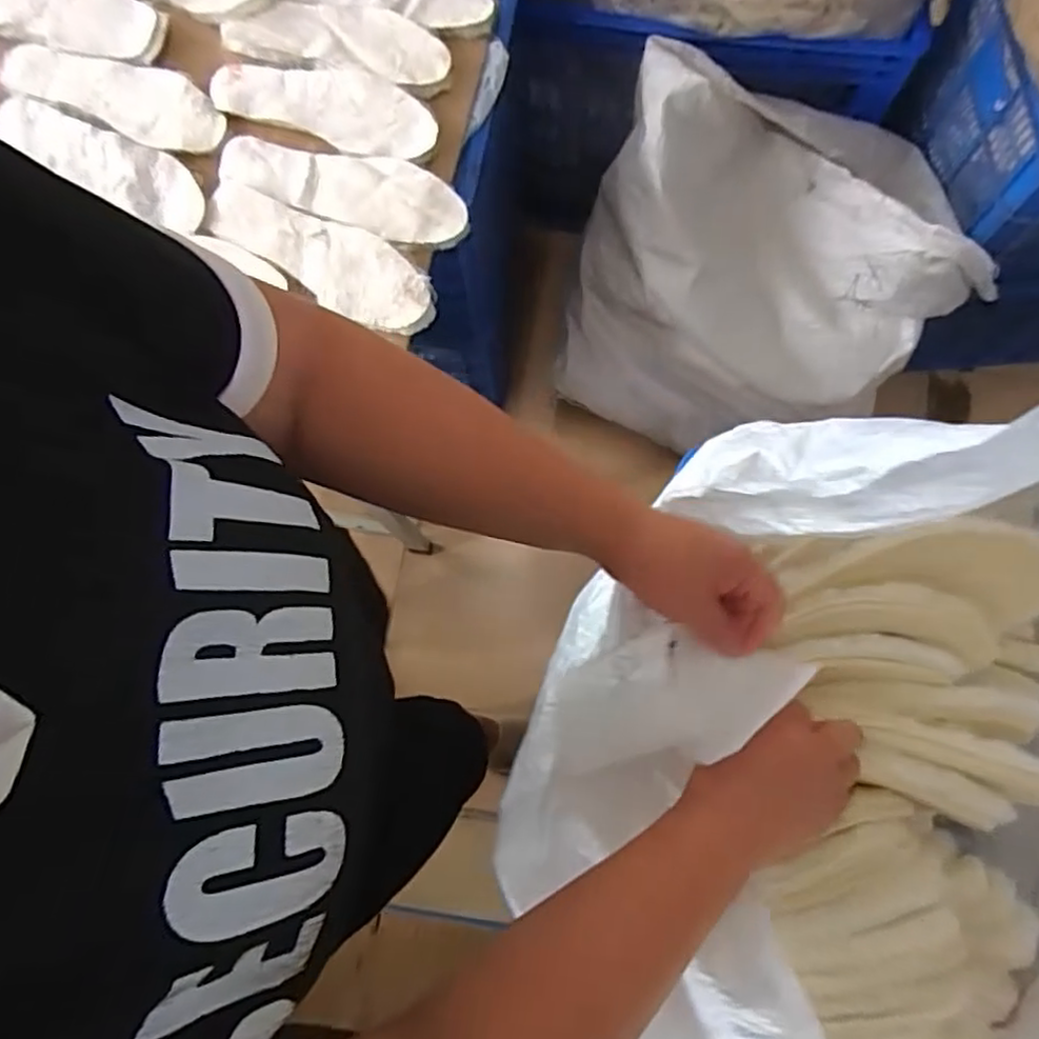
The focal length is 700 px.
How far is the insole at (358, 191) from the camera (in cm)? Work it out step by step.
Opposite edges: (226, 143), (468, 228)
Real size ≈ 29.3 cm
Size in pixels = √((468 - 226)² + (228 - 143)²) = 256 px
Distance = focal length · real size / size in pixels = 700 · 29.3 / 256 = 80.1 cm
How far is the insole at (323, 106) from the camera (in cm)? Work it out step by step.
Opposite edges: (216, 71), (435, 144)
Real size ≈ 27.0 cm
Size in pixels = √((435 - 216)² + (144 - 71)²) = 231 px
Distance = focal length · real size / size in pixels = 700 · 27.0 / 231 = 81.8 cm
